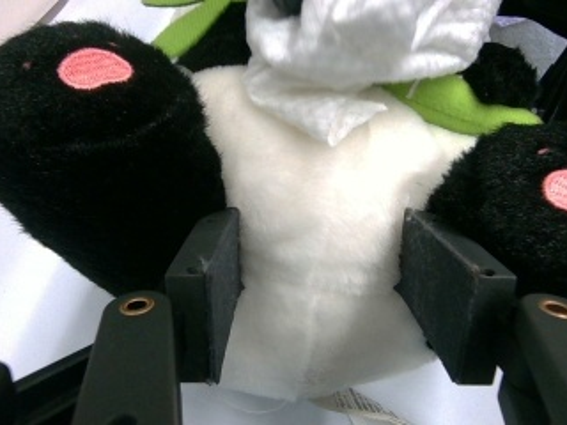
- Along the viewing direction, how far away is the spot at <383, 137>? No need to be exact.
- Approx. 11 centimeters
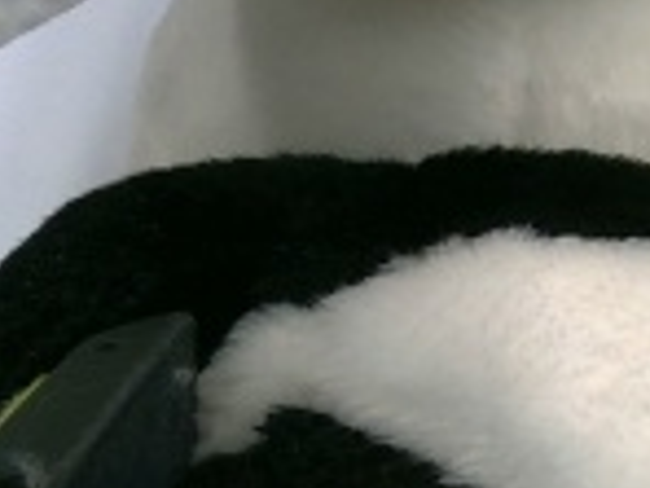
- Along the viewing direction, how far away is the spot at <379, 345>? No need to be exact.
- Approx. 10 centimeters
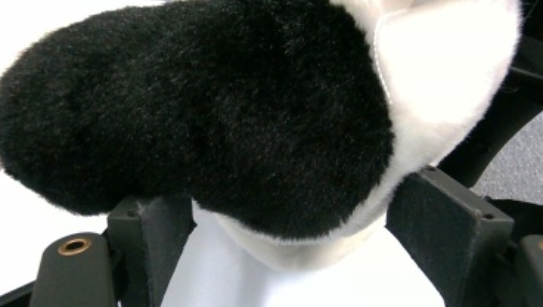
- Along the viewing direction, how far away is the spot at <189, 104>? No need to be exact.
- Approx. 8 centimeters
